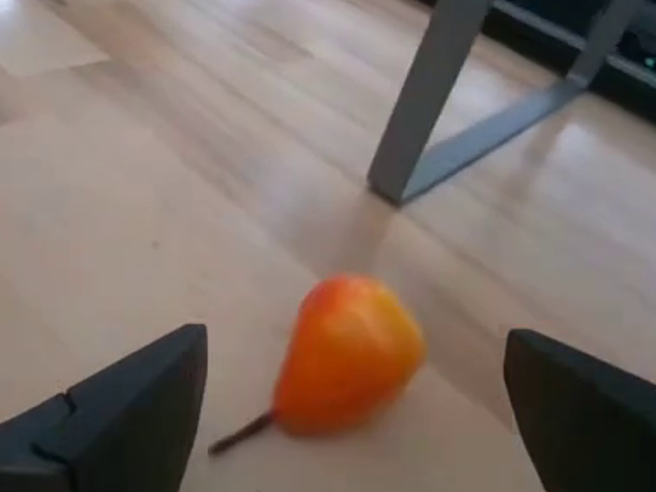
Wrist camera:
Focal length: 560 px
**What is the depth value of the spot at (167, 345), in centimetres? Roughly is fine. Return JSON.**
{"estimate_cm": 9}

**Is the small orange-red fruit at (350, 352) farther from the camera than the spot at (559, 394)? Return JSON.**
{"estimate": true}

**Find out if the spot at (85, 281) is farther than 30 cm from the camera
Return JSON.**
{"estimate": false}

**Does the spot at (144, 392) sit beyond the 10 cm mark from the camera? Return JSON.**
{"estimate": false}

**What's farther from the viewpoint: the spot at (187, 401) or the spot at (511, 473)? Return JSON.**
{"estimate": "spot at (511, 473)"}

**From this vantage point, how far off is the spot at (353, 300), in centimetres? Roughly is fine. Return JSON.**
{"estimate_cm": 12}

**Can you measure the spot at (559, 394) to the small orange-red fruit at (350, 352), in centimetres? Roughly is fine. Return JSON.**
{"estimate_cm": 4}

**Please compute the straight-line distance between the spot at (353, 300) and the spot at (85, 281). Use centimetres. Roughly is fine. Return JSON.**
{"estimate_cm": 7}

